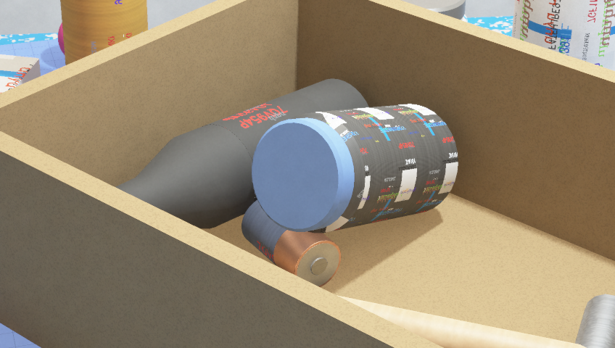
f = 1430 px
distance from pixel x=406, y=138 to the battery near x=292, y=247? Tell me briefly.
95 millimeters or so.
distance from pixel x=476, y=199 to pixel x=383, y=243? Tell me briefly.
80 millimeters or so.
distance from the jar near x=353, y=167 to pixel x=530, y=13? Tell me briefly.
212 millimeters or so.
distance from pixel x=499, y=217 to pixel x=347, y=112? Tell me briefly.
142 millimeters or so.
